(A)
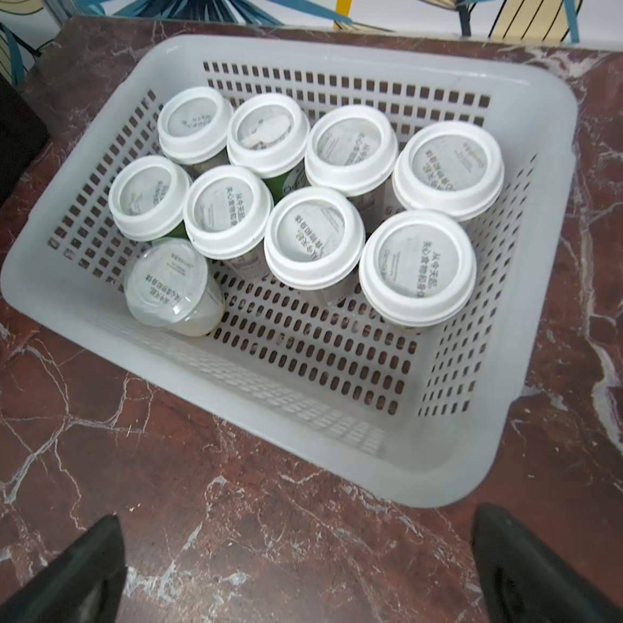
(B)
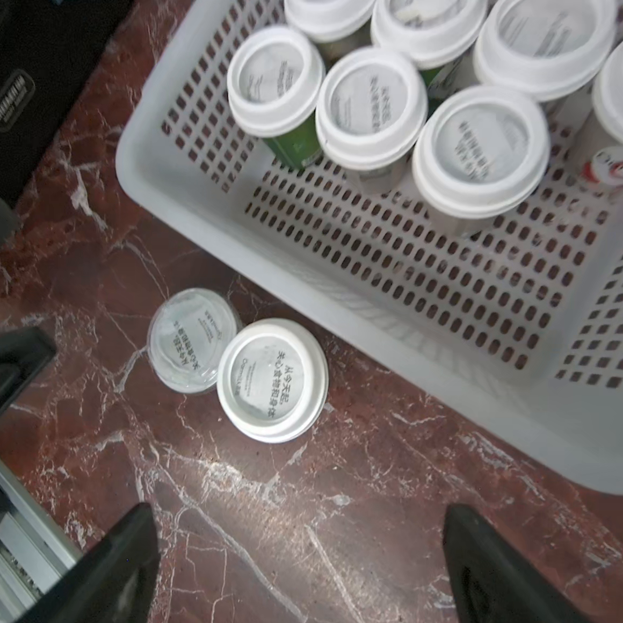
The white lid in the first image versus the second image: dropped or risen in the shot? risen
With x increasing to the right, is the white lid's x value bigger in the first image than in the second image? yes
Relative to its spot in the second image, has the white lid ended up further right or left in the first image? right
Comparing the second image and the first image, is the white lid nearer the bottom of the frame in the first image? no
